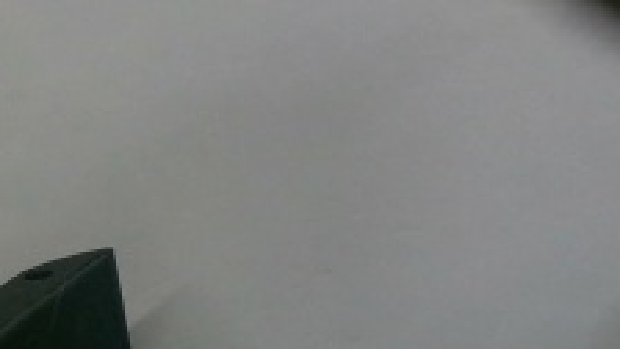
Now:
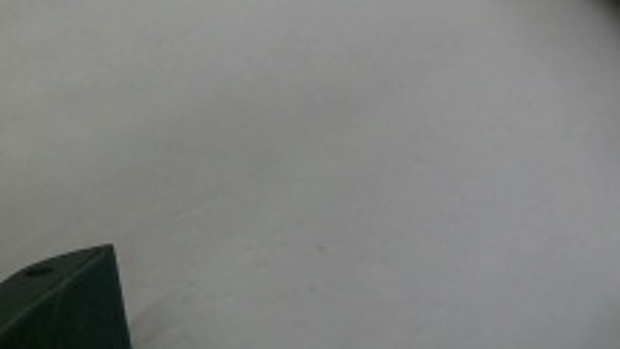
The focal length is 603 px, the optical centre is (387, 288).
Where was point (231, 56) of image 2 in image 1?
[124, 154]
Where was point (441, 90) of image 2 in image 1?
[350, 184]
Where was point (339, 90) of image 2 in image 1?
[239, 188]
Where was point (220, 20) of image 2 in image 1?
[114, 113]
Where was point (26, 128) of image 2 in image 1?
out of view
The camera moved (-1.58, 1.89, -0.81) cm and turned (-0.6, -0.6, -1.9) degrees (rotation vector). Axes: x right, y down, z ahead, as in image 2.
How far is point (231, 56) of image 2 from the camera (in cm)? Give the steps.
Match in image 1: (124, 154)
Lens distortion: small
With the camera's turn undone = (124, 154) rotated by (0.6, 0.6, 1.9) degrees = (136, 139)
Disparity in x = 136 - 231 = -95 px
Pixels from centre = 136 - 387 = -251 px
Depth = (focal length × move right - pixels from centre × move ahead) / disparity = (603 × (-1.58) - (-251) × (-0.81)) / (-95) = (-952.74 - 203.31) / (-95) = -1156.05 / (-95) = 12.2 cm
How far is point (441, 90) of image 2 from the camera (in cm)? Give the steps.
Match in image 1: (350, 184)
Lens distortion: small
With the camera's turn undone = (350, 184) rotated by (0.6, 0.6, 1.9) degrees = (360, 176)
Disparity in y = 176 - 90 = 86 px
Pixels from centre = 176 - 288 = -112 px
Depth = (focal length × move down - pixels from centre × move ahead) / disparity = (603 × 1.89 - (-112) × (-0.81)) / 86 = (1139.67 - 90.72) / 86 = 1048.95 / 86 = 12.2 cm
